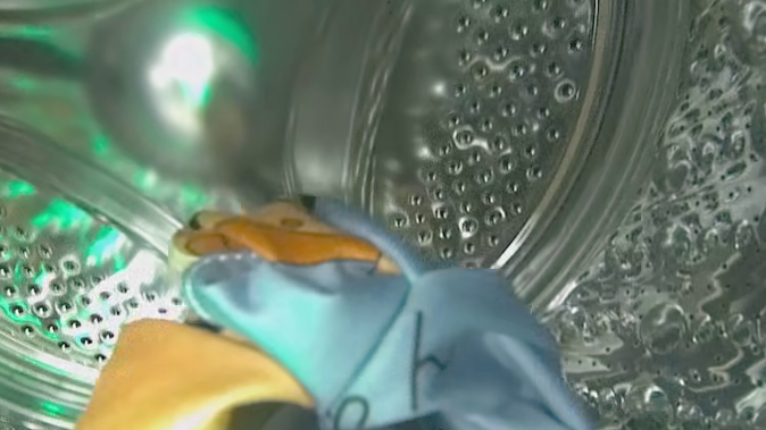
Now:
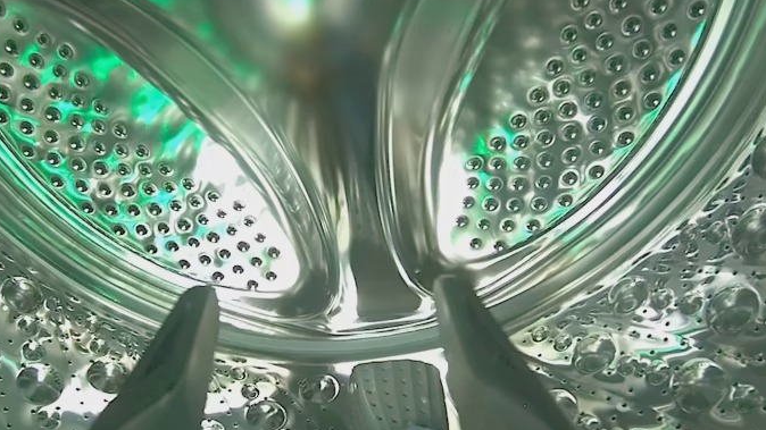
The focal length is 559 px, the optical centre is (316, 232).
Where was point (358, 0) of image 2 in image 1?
[254, 88]
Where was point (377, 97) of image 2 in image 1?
[287, 170]
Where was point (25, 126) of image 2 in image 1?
out of view
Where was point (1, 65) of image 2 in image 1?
out of view
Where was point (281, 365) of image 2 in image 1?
out of view
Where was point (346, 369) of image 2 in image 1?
out of view
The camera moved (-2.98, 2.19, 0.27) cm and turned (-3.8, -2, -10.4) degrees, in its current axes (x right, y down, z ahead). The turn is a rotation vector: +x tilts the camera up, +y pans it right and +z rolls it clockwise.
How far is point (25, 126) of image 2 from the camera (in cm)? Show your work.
Same point in image 1: out of view, so can't triangulate
Estimated depth: about 33.4 cm
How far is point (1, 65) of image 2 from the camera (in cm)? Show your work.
Same point in image 1: out of view, so can't triangulate
Estimated depth: about 31.7 cm
